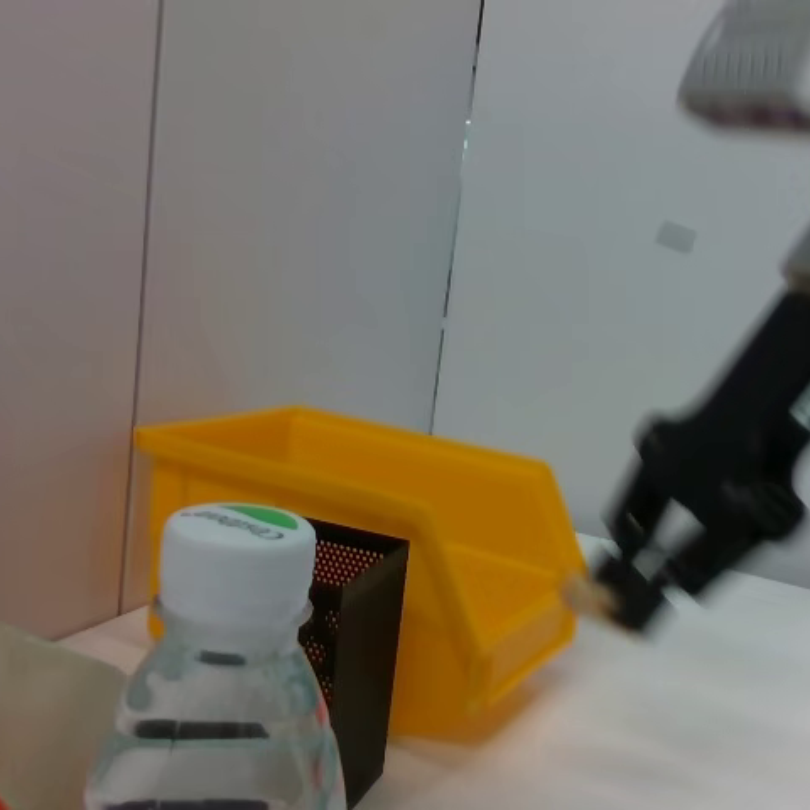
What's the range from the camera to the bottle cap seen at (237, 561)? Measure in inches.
8.0 in or so.
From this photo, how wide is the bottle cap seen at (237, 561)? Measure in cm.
Roughly 3.1 cm.
